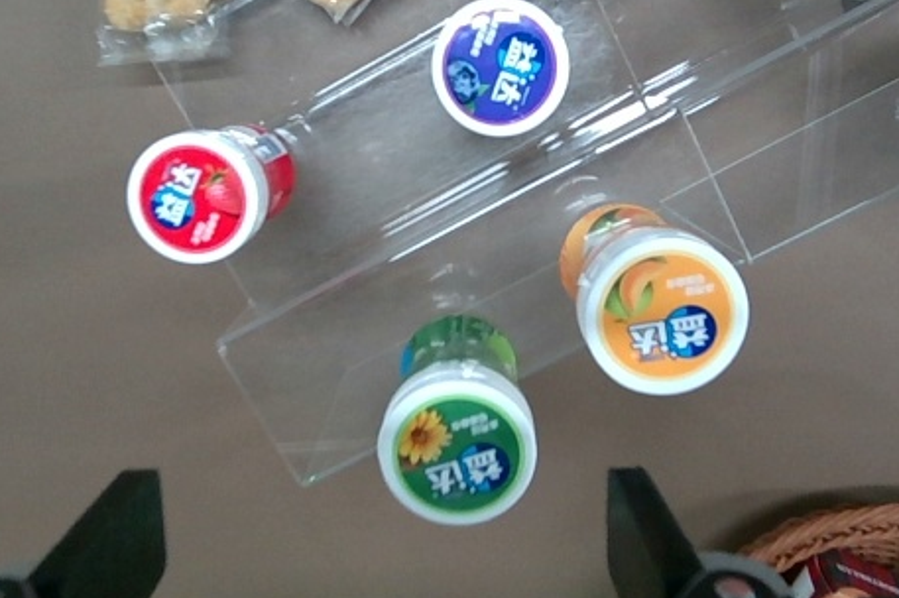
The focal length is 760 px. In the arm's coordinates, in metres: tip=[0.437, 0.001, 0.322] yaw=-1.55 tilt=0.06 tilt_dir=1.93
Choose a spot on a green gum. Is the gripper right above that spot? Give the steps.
Green gum: at (455, 445)
Where the gripper would land: (453, 223)
Gap right in the image ≈ 0.008 m
Gap up in the image ≈ -0.040 m
Image right, in the arm's axes = (cos(yaw), sin(yaw)) = (cos(-1.55), sin(-1.55)) = (0.021, -1.000)
Image up, in the arm's axes = (-sin(yaw), cos(yaw)) = (1.000, 0.021)
Move = gap right * image right + gap up * image up = 0.008 * (0.021, -1.000) + (-0.040) * (1.000, 0.021) = (-0.040, -0.009) m
Target = tip + move = (0.437, 0.001) + (-0.040, -0.009) = (0.397, -0.008) m
Length of the move = sqrt((-0.040)^2 + (-0.009)^2) = 0.041 m
Lined up (within 0.02 m)? 0.041 >= 0.02, so no
